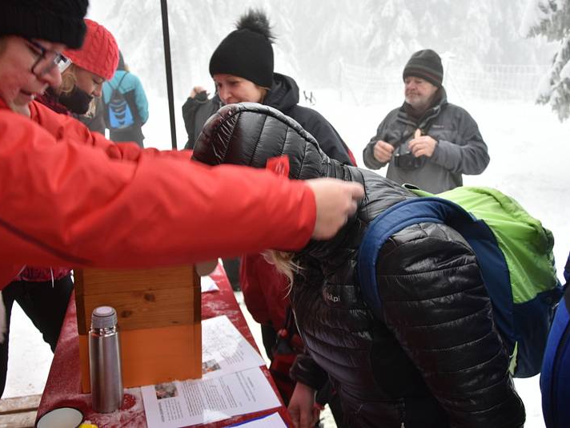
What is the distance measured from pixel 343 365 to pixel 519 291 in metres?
0.43

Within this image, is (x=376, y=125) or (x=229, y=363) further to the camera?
(x=376, y=125)

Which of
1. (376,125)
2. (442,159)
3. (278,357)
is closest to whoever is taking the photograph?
(278,357)

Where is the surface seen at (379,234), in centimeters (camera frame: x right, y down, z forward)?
(19, 4, 93)

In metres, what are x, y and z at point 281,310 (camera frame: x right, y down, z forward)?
(-0.01, 0.36, 1.77)

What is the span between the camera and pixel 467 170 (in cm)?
287

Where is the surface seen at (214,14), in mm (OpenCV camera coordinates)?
(-557, -1582, 3728)

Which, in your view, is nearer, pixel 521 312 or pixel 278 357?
pixel 521 312

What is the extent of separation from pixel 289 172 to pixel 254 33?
5.27 ft

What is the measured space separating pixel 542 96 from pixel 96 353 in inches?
136

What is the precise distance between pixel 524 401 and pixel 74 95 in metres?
2.58

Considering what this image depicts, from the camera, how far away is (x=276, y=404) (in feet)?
3.89

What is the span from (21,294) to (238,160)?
1565mm

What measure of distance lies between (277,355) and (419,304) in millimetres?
908

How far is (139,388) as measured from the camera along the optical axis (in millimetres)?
1271

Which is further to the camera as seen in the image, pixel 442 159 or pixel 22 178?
pixel 442 159

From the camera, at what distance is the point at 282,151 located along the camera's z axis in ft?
3.33

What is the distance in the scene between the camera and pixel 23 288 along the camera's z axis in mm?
2064

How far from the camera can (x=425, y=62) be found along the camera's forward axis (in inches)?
117

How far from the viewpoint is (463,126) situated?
2.92m

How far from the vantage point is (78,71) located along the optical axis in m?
2.08

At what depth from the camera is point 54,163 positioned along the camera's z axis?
625 millimetres

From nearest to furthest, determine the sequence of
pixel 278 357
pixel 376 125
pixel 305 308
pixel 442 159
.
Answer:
pixel 305 308, pixel 278 357, pixel 442 159, pixel 376 125
